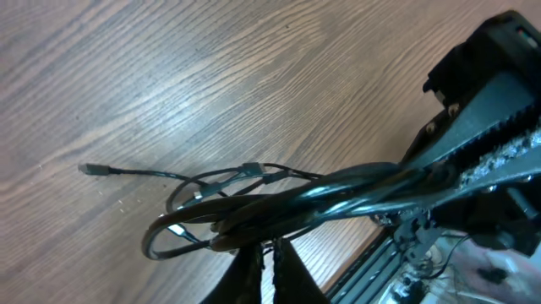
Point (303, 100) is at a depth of 398 mm.
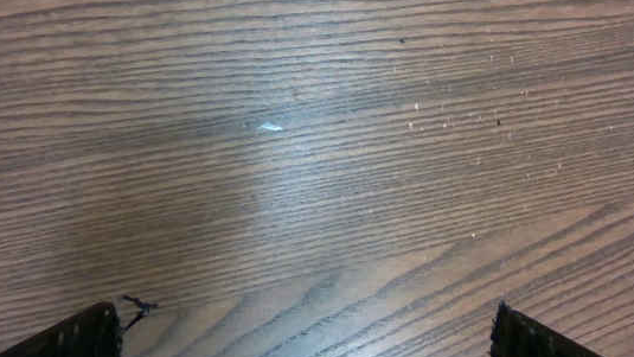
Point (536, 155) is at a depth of 228 mm.
